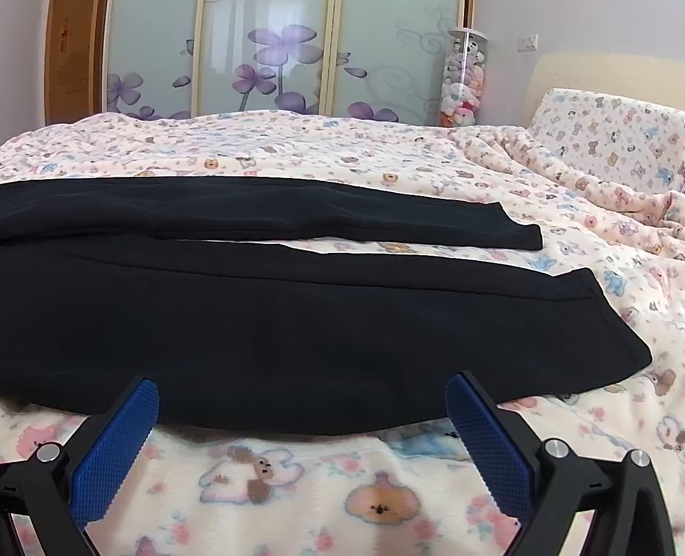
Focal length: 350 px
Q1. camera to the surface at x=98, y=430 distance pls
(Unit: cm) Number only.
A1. 6.7

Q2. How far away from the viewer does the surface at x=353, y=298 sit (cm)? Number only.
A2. 24.6

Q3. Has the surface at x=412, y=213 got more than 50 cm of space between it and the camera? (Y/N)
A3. N

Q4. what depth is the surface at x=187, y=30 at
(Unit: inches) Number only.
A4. 64.5

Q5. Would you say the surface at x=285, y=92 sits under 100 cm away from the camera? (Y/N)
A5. N

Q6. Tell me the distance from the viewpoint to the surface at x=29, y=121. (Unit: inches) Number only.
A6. 77.0

